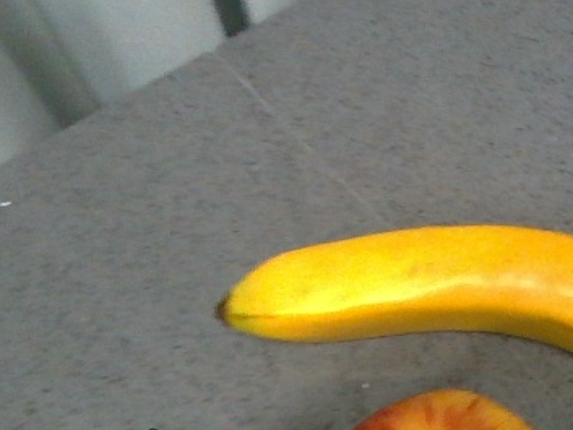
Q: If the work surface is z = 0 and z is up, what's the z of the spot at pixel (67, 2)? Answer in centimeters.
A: 4.4 cm
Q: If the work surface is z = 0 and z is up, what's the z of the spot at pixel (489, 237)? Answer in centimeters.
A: 3.9 cm
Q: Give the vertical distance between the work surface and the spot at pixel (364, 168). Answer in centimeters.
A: 0.0 cm
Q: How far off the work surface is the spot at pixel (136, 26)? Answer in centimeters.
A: 2.3 cm
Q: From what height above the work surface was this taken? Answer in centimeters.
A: 22.3 cm
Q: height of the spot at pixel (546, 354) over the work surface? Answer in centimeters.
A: 0.0 cm
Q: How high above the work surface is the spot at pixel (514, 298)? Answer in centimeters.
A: 3.4 cm
